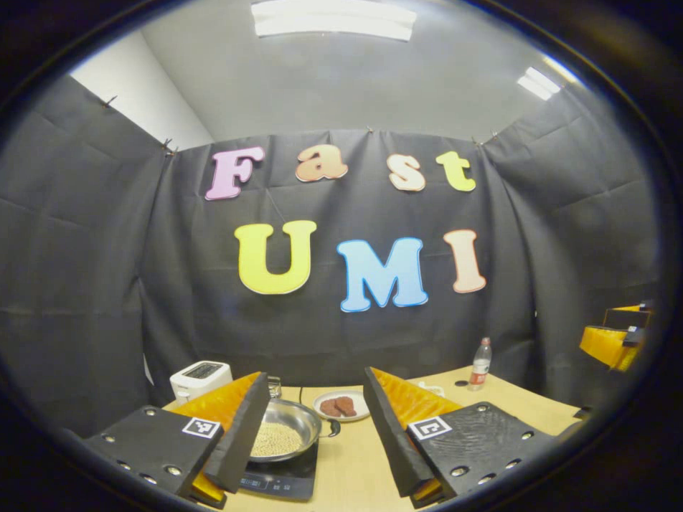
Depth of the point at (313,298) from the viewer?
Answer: approximately 0.906 meters
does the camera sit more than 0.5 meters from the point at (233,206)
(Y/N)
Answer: Y
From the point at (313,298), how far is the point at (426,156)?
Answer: approximately 1.054 meters
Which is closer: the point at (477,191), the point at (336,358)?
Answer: the point at (336,358)
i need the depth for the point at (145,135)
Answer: approximately 0.801 meters
